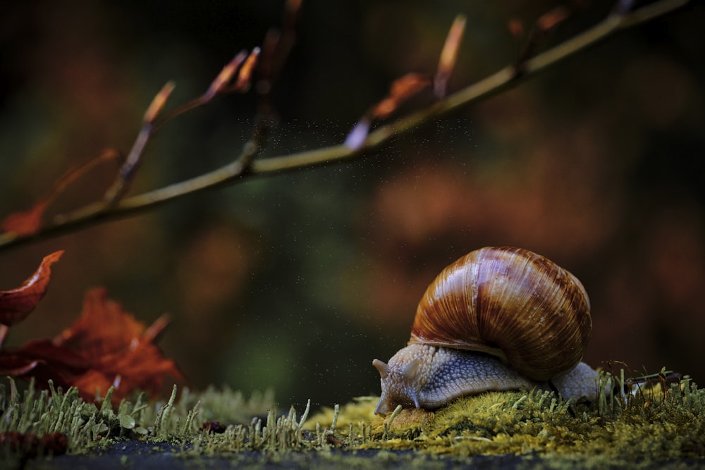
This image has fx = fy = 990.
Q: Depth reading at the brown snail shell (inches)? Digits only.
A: 8.6
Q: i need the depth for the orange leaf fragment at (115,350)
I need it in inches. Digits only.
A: 9.7
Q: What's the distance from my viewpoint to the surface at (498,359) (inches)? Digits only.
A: 9.1
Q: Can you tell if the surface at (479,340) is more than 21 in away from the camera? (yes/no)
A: no
